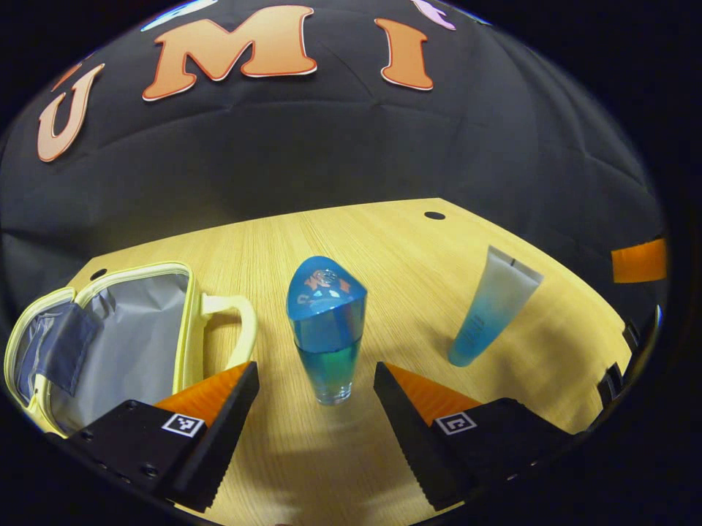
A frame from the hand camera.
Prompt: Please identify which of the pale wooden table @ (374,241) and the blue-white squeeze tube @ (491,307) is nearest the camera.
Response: The blue-white squeeze tube

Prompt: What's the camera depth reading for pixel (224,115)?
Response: ~34.5 cm

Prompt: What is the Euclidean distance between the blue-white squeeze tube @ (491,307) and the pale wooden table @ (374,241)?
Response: ~30.4 cm

